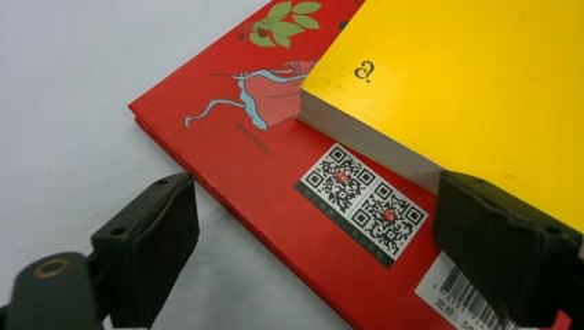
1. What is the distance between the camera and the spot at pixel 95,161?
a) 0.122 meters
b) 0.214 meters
a
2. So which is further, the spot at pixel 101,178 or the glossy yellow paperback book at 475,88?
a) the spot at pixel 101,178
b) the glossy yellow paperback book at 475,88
a
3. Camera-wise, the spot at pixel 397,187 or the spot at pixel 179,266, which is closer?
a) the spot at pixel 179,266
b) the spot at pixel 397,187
a
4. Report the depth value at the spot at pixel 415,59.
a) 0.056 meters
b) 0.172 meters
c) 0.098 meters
c
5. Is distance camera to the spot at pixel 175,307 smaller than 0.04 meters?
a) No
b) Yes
a
